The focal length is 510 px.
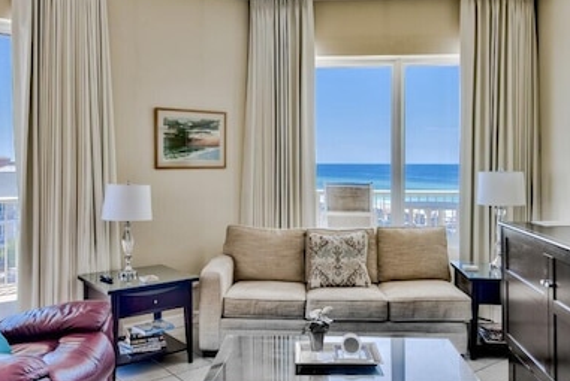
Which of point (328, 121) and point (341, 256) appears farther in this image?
point (328, 121)

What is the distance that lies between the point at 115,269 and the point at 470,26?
11.6 feet

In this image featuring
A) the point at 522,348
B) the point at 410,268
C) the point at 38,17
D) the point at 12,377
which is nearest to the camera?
the point at 12,377

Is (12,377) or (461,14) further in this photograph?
(461,14)

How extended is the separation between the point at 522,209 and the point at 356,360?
262 cm

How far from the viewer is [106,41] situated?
382cm

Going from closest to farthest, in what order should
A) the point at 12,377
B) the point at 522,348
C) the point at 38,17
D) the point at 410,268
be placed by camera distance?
the point at 12,377
the point at 522,348
the point at 38,17
the point at 410,268

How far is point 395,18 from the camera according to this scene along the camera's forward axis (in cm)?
449

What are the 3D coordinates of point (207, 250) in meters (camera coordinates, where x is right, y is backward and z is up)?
(-0.68, -4.52, -0.52)

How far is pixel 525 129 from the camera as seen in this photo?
428cm

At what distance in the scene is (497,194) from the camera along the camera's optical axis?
3790 millimetres

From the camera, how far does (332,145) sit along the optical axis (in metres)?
4.76

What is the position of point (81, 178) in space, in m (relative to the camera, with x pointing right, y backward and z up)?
(-1.47, -3.71, 0.09)

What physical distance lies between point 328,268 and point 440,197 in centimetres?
139

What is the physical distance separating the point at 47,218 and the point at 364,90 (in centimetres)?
290

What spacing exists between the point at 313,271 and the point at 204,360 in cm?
102

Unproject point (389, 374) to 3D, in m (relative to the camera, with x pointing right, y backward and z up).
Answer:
(0.47, -2.34, -0.82)

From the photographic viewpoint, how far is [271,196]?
4.58 metres

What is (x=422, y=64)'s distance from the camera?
461 centimetres

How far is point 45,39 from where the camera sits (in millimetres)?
3514

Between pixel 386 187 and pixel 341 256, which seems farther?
pixel 386 187

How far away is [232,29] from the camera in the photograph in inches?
179

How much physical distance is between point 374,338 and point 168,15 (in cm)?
303
